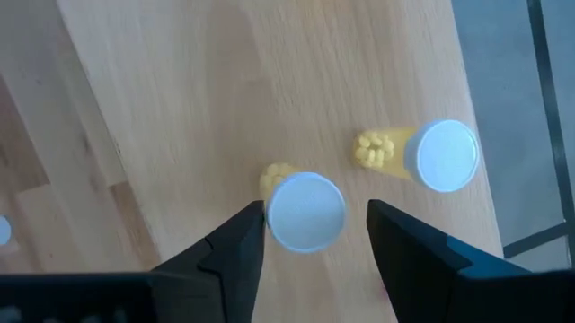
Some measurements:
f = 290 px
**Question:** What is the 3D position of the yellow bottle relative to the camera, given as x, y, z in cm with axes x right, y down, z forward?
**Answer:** 0.4, 1.6, 9.4

